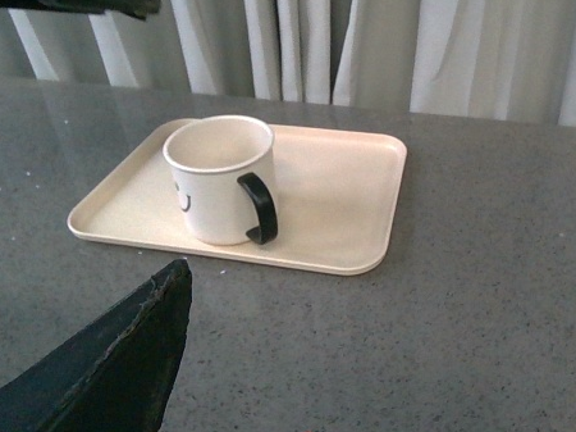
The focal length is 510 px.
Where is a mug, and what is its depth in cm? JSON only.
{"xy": [220, 155], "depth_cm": 47.2}
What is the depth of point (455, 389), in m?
0.337
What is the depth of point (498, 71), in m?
0.628
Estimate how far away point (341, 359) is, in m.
0.357
